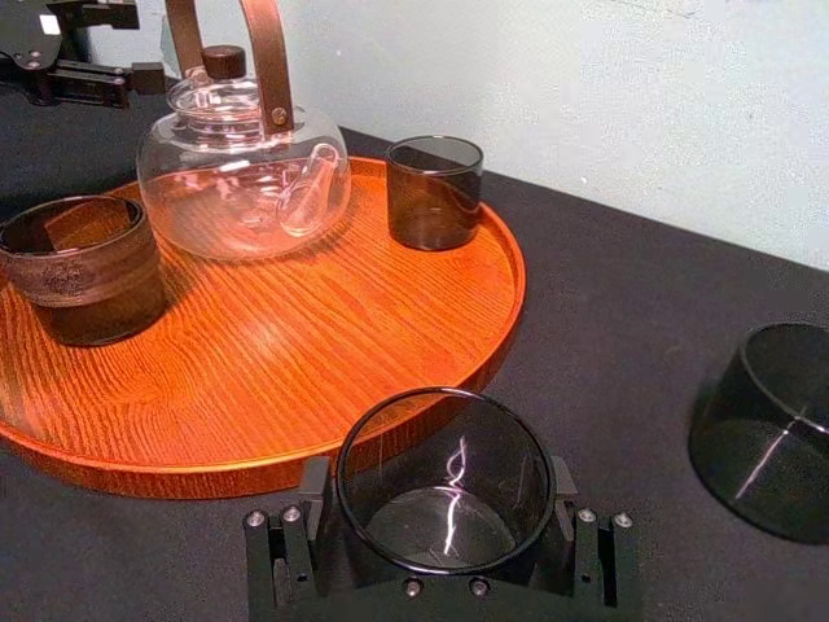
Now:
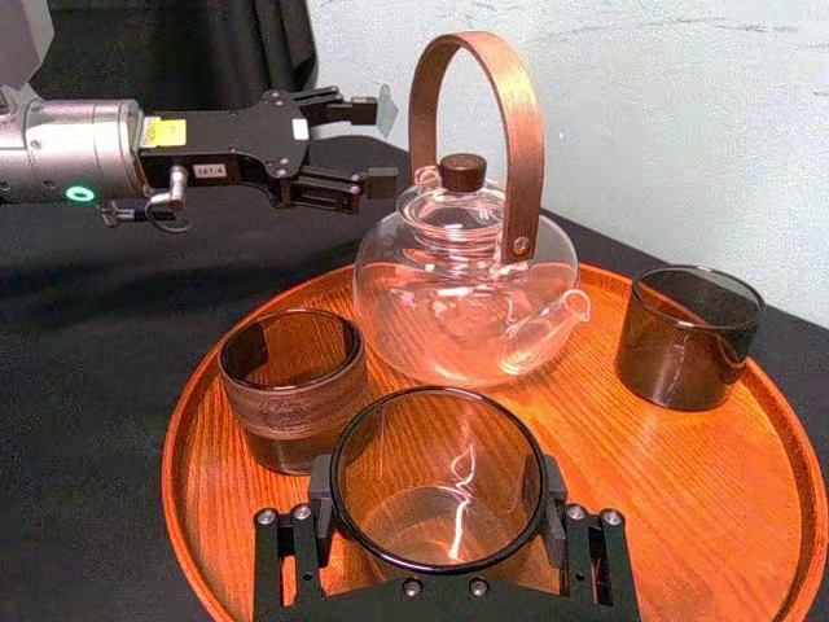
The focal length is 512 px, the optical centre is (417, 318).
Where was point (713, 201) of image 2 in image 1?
[464, 96]
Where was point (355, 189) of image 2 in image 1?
[120, 81]
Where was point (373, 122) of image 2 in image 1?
[136, 27]
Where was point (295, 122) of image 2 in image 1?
[43, 18]
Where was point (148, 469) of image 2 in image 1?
out of view
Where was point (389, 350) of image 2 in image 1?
[182, 236]
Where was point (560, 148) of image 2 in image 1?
[340, 63]
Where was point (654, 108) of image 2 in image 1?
[408, 17]
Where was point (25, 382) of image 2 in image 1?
out of view
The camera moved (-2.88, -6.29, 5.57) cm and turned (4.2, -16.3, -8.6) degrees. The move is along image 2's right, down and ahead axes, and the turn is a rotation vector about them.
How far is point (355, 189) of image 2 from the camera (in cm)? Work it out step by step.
Match in image 1: (120, 81)
Lens distortion: small
Corrected for the turn = (120, 81) rotated by (-4.2, 16.3, 8.6) degrees = (326, 120)
Disparity in y = 120 - 189 = -69 px
Pixels from centre = 120 - 318 = -198 px
Depth = (focal length × move down - pixels from centre × move ahead) / disparity = (512 × (-6.29) - (-198) × 5.57) / (-69) = (-3220.48 - (-1102.86)) / (-69) = -2117.62 / (-69) = 30.7 cm
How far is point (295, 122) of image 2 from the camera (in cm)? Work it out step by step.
Match in image 1: (43, 18)
Lens distortion: small
Corrected for the turn = (43, 18) rotated by (-4.2, 16.3, 8.6) degrees = (277, 67)
Disparity in y = 67 - 122 = -55 px
Pixels from centre = 67 - 318 = -251 px
Depth = (focal length × move down - pixels from centre × move ahead) / disparity = (512 × (-6.29) - (-251) × 5.57) / (-55) = (-3220.48 - (-1398.07)) / (-55) = -1822.41 / (-55) = 33.1 cm
